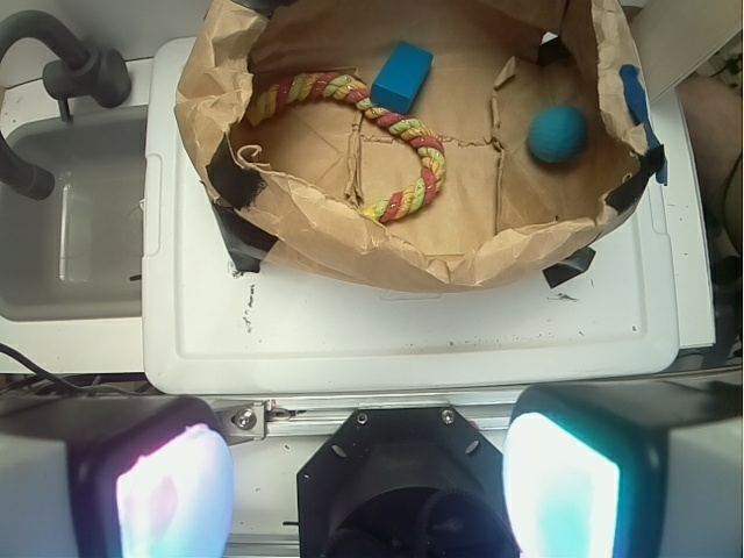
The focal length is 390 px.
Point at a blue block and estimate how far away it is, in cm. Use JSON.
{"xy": [401, 74], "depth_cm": 27.2}
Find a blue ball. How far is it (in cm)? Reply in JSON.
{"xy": [557, 135], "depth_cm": 25.8}
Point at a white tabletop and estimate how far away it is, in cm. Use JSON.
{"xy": [406, 338], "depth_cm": 27.9}
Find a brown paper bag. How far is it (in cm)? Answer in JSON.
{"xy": [385, 250], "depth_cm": 16.3}
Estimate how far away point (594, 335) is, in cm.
27.5
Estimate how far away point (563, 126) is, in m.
0.255
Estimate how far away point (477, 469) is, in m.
0.250
